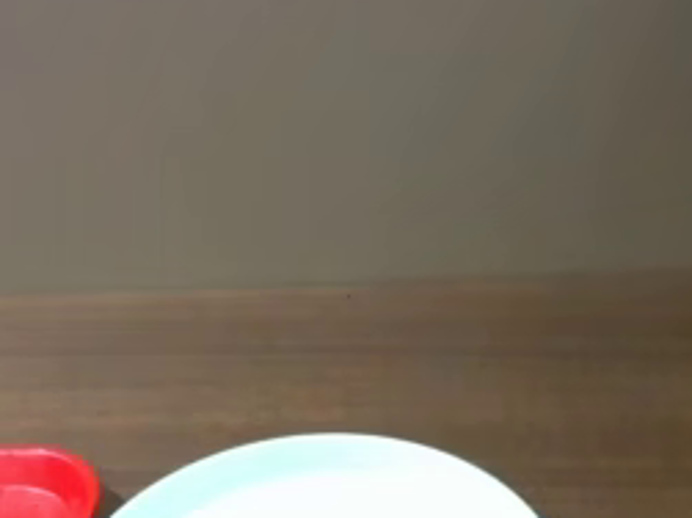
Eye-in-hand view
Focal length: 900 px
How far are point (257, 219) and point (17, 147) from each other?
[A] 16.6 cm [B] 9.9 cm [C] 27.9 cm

A

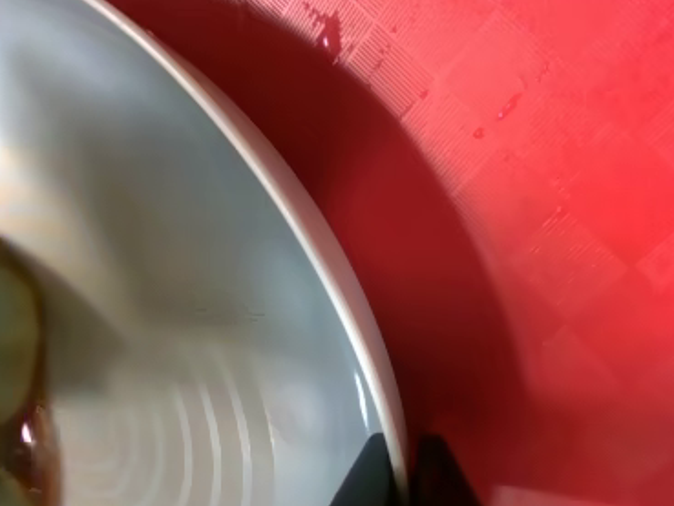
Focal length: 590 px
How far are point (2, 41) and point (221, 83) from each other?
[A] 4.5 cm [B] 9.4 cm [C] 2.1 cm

A

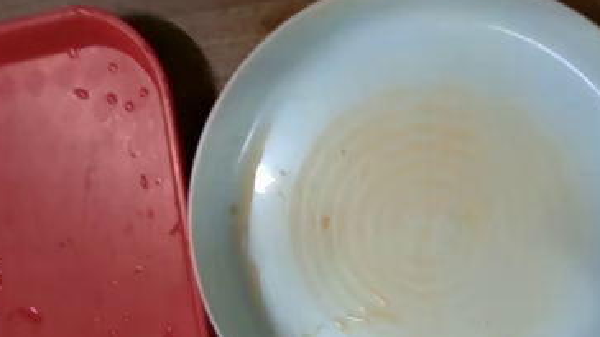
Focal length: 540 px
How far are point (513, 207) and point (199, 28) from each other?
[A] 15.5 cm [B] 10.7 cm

A

